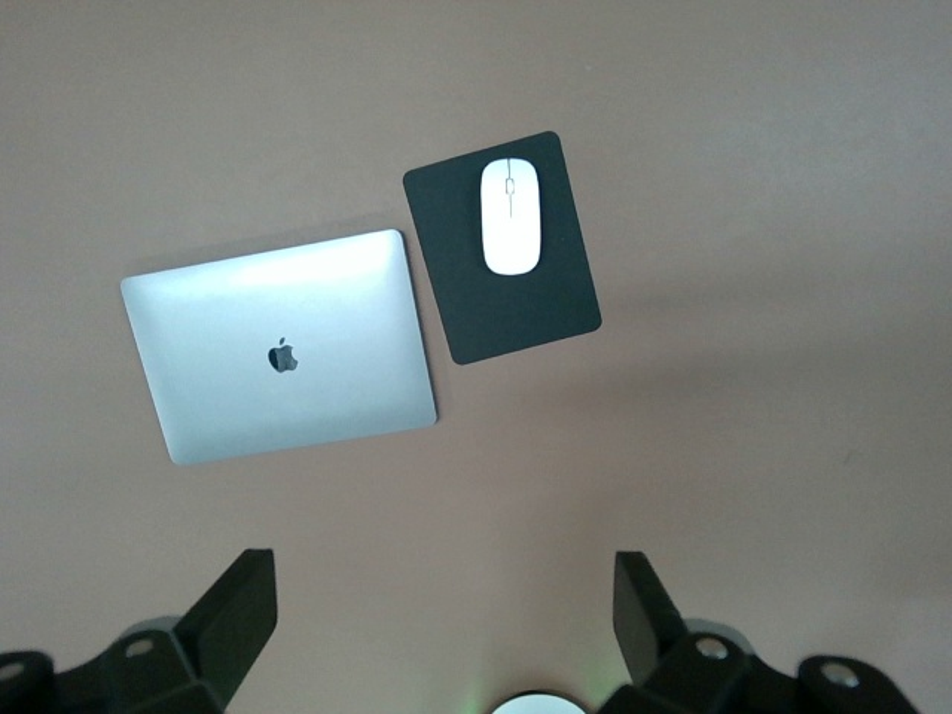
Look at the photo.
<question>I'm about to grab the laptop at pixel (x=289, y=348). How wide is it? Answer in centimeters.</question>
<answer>21.4 centimeters</answer>
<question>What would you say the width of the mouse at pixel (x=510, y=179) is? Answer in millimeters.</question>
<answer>56 millimeters</answer>
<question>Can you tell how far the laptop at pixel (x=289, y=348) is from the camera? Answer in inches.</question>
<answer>24.3 inches</answer>
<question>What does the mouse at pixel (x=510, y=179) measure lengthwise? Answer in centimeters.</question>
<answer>11.3 centimeters</answer>
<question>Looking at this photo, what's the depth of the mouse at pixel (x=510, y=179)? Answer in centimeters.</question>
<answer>56.2 centimeters</answer>
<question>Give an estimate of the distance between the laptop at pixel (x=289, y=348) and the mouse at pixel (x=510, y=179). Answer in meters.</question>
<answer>0.291 meters</answer>
